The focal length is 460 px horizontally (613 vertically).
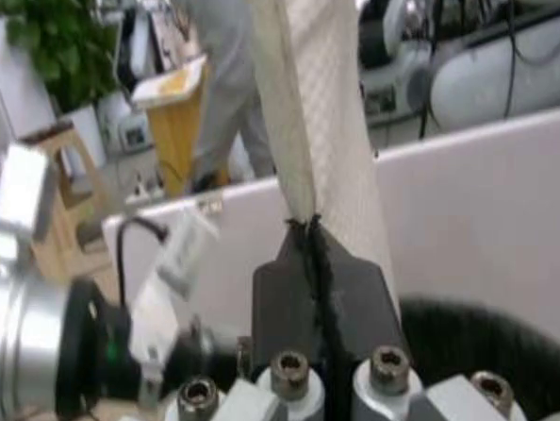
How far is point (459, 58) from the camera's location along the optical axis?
44.96 inches

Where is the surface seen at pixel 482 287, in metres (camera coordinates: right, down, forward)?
(0.297, 0.085, 0.681)

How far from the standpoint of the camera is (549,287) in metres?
0.661

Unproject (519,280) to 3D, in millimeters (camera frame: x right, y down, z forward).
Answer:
(345, 77, 666)

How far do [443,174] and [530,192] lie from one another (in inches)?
4.49

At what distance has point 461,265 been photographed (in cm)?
67.7

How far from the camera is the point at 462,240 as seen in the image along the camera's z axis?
2.190 ft

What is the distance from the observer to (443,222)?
665mm

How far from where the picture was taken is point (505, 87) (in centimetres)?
108.4

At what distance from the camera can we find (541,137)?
61.1cm

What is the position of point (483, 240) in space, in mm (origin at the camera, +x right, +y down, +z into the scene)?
(288, 32, 661)

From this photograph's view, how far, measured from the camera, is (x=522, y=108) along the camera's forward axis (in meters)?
1.092

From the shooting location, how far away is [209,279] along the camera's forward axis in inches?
29.87
